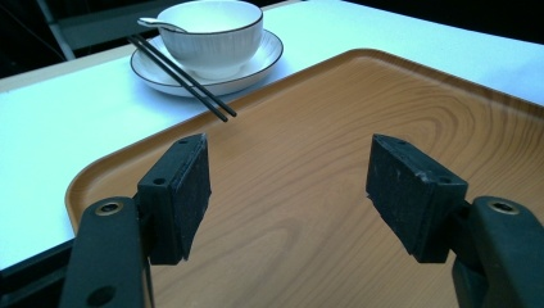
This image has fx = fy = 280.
Find the real distance, not the image one, between the spot at pixel <196, 155> and the spot at pixel <87, 157>. Give it in centimetres. Tell me briefly. Straight line: 20 centimeters.
For the spot at pixel <196, 155> and the spot at pixel <368, 280>, which is farther from the camera? Answer in a sentence. The more distant is the spot at pixel <368, 280>.
Need depth of the spot at pixel <313, 285> from the camera. Give it in centimetres. Tell me briefly. Looks like 15 centimeters.
So how far away from us is the spot at pixel <286, 84> in this picture? Give it in centimetres. Answer in a sentence. It's 31 centimeters away.
Which is farther from the spot the photo was taken from, the spot at pixel <87, 157> or the spot at pixel <372, 289>? Answer in a sentence. I think the spot at pixel <87, 157>.
Guess how far the spot at pixel <78, 179> is from the lens. Give it in centimetres. Tell me briefly. Looks like 20 centimeters.
